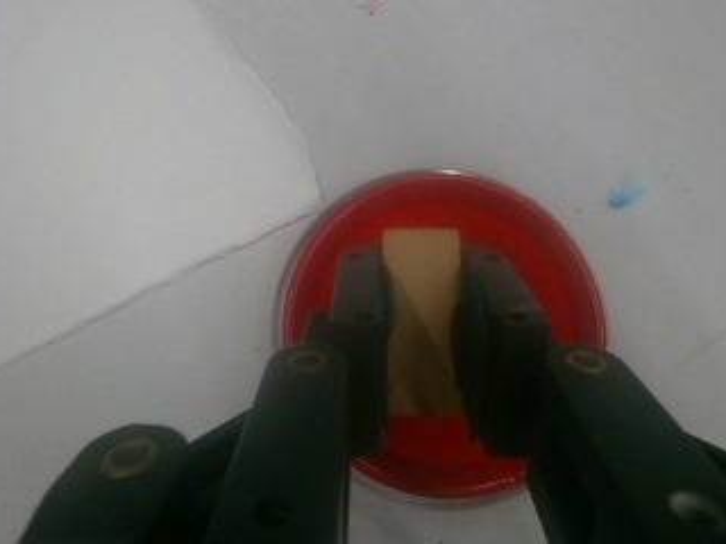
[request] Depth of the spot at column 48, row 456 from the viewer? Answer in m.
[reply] Maybe 0.118 m.
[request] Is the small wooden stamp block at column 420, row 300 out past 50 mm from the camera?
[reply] Yes.
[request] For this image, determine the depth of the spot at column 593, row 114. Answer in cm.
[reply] About 14.8 cm.
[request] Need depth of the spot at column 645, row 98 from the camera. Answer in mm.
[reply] It's 150 mm away.
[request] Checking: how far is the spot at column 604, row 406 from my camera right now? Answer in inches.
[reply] The depth is 2.4 in.
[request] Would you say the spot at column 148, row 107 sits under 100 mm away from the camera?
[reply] No.
